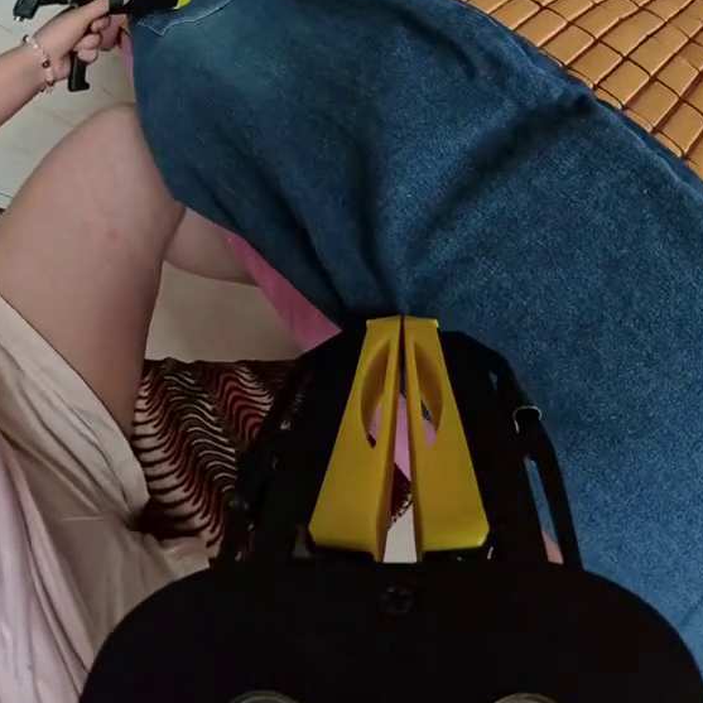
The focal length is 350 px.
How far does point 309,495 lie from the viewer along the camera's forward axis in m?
0.070

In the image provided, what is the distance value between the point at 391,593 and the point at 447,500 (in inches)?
0.91

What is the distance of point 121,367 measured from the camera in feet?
0.914

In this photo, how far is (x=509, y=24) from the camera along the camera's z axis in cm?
16.0

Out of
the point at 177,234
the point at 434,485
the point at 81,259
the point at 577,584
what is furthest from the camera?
the point at 177,234

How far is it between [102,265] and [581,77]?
1.264 feet

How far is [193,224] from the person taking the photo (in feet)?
1.250

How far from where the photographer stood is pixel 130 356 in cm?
28.9

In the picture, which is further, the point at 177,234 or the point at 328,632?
the point at 177,234

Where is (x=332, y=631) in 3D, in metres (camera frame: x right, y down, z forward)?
(-0.004, 0.041, 0.044)

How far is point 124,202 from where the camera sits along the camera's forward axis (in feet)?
0.903

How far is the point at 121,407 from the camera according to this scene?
27.4cm

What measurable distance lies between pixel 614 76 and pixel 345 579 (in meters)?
0.277

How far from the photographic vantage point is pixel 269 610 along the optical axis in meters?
0.047

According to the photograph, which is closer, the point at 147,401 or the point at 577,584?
the point at 577,584

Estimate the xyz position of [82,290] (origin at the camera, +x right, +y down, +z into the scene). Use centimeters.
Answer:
(-22.3, -4.4, 24.6)

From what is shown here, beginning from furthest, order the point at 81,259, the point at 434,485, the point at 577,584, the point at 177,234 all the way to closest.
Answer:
the point at 177,234 → the point at 81,259 → the point at 434,485 → the point at 577,584

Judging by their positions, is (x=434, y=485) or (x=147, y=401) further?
(x=147, y=401)

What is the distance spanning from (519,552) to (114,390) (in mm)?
315

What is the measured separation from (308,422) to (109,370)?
0.867 feet

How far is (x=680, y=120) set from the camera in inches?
4.83

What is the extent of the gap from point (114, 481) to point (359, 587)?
0.956 feet

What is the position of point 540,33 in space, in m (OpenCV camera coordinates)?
(0.120, -0.212, 0.153)
